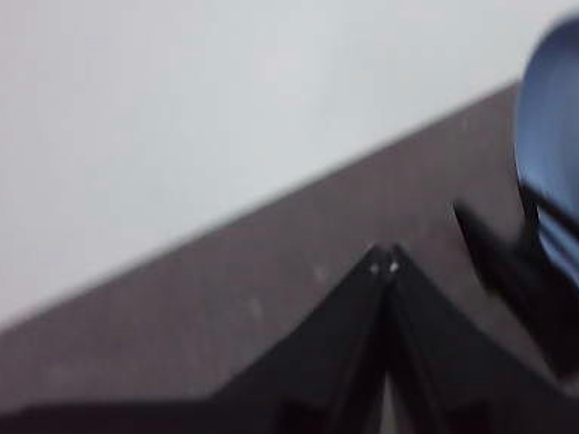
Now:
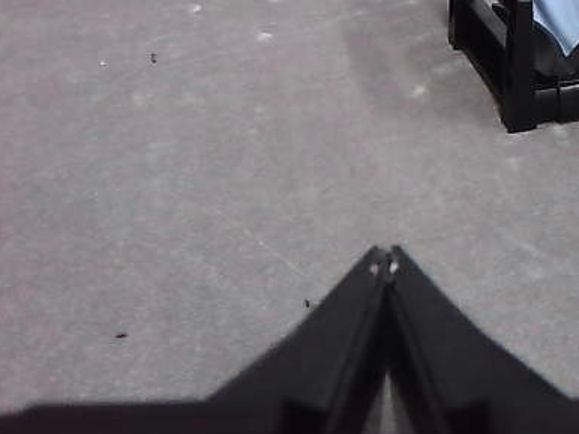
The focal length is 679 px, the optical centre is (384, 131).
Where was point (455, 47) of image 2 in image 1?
[489, 295]
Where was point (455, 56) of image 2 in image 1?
[491, 303]
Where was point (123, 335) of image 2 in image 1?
out of view
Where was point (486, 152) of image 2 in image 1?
hidden
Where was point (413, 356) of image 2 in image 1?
on the gripper
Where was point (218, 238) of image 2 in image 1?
out of view
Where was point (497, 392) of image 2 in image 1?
on the gripper
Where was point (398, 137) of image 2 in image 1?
hidden
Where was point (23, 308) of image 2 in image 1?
out of view
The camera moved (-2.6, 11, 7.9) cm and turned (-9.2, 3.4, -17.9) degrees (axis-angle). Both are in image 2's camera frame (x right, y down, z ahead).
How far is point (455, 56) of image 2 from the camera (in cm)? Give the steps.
Match in image 1: (491, 303)
Lens distortion: small
Without the rotation = (491, 303) rotated by (9.2, -3.4, 17.9) degrees = (409, 209)
Parallax in y = 209 − 56 = 153 px
Pixels from centre = 209 − 131 = 78 px
Depth = (focal length × move down − pixels from centre × move ahead) ÷ parallax = (679 × 11 − 78 × 7.9) ÷ 153 = (7469 − 616.2) ÷ 153 = 6852.8 ÷ 153 = 44.8 cm
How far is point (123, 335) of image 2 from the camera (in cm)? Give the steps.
Match in image 1: out of view, so can't triangulate
Depth ≈ 26.8 cm
